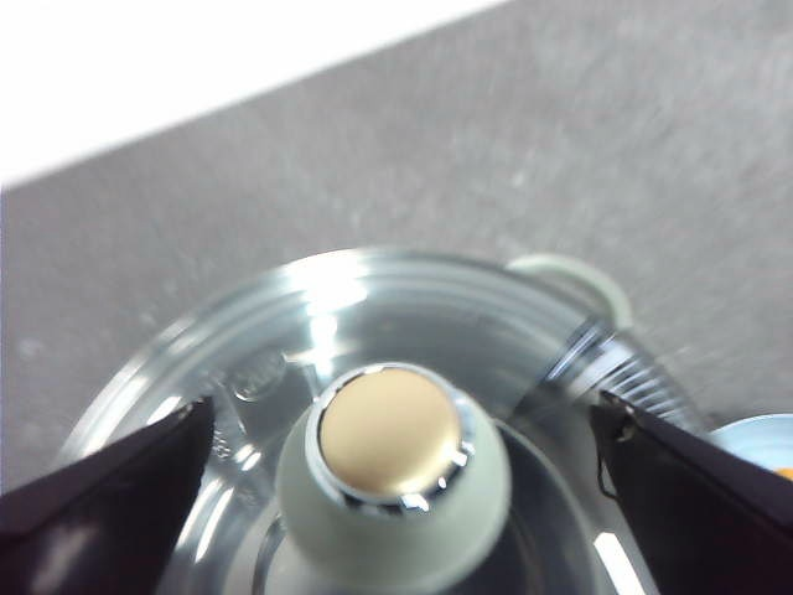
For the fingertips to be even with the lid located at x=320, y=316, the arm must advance 11.9 cm.
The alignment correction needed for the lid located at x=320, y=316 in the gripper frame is 3.8 cm to the left and 2.5 cm down.
